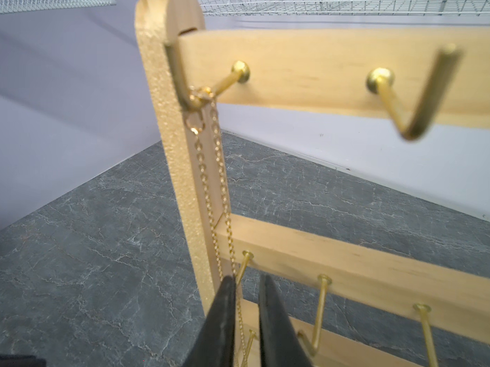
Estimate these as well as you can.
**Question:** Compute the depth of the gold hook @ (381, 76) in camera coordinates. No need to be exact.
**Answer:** 6 centimeters or so.

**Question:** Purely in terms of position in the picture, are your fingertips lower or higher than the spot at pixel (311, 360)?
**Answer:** The fingertips are higher in the picture.

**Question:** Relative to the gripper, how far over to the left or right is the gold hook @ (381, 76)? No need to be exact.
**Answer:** Something like 3 centimeters right.

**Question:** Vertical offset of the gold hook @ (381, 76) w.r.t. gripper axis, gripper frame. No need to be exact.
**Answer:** Target offset 8 centimeters up.

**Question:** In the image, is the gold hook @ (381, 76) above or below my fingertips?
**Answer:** In the image, the gold hook @ (381, 76) is above the fingertips.

